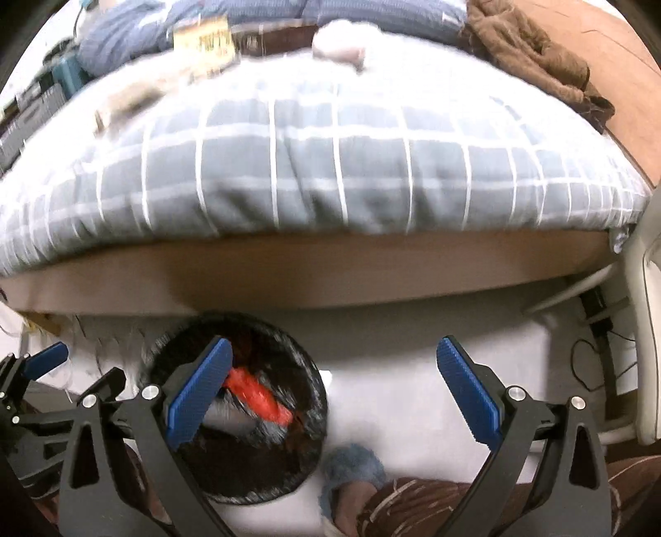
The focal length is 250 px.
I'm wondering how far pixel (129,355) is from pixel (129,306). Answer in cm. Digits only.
37
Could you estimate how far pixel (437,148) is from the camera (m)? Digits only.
0.16
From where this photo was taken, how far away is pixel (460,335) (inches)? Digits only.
24
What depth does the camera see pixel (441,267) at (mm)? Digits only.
300
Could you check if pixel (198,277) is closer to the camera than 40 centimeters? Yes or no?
yes
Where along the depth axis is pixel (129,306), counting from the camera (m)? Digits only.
0.30
